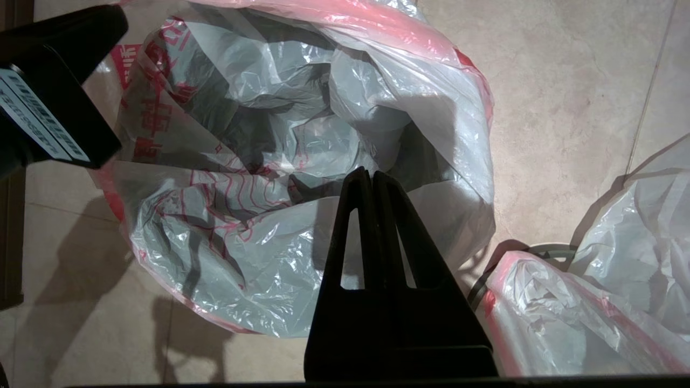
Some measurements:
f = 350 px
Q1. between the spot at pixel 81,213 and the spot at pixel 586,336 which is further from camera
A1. the spot at pixel 81,213

